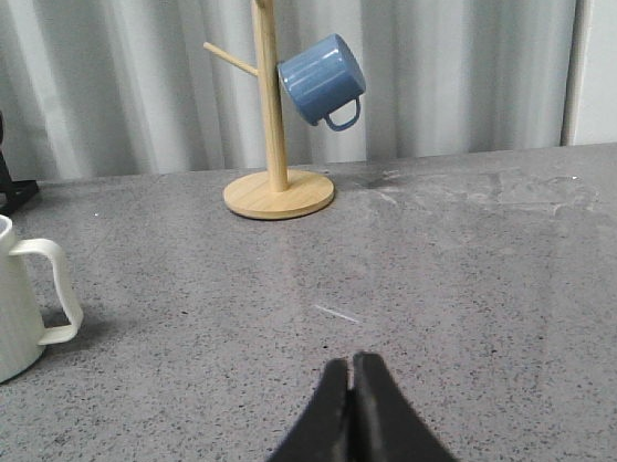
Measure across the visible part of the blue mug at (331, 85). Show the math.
True span ≈ 7.9 cm
Edges: (296, 106), (360, 69)
Span in pixels = √((360 − 296)² + (106 − 69)²) = 74 px
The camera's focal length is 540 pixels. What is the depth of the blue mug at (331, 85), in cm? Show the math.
Depth = focal length × true span ÷ span in pixels = 540 × 7.9 ÷ 74 = 57.6 cm
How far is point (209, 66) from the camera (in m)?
0.725
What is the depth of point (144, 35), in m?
0.686
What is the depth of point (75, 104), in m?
0.723
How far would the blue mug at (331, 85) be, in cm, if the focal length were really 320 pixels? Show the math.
Depth = focal length × true span ÷ span in pixels = 320 × 7.9 ÷ 74 = 34.2 cm
